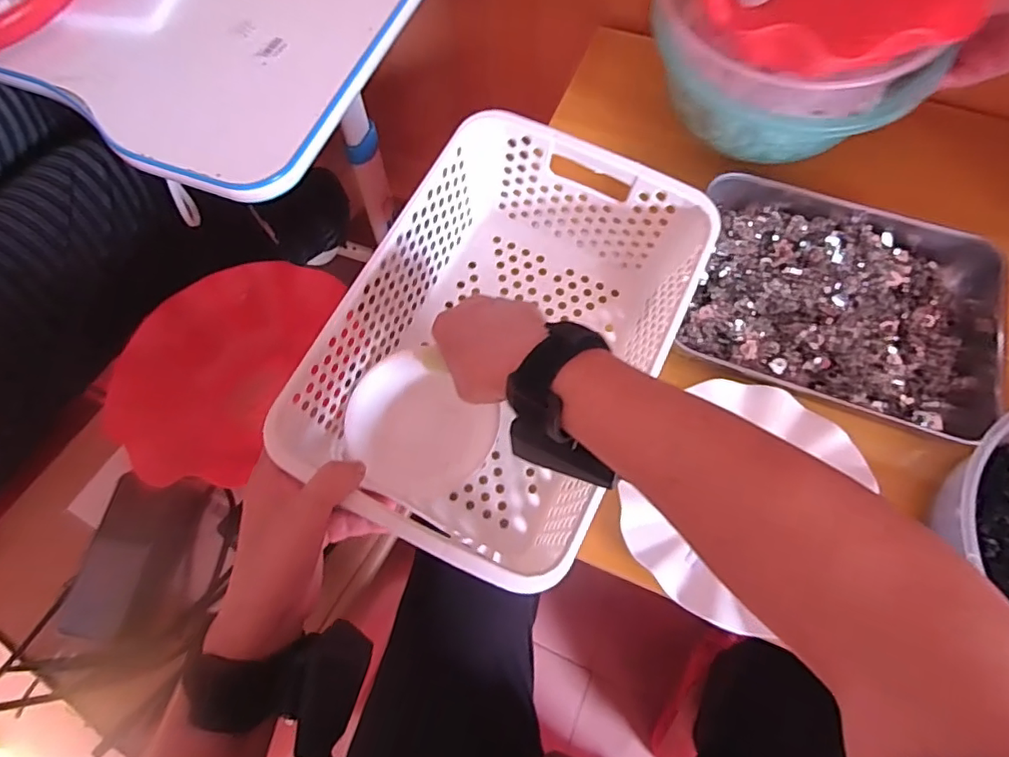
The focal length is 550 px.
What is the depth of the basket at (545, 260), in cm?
42.6
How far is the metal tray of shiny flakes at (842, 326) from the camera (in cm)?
47.5
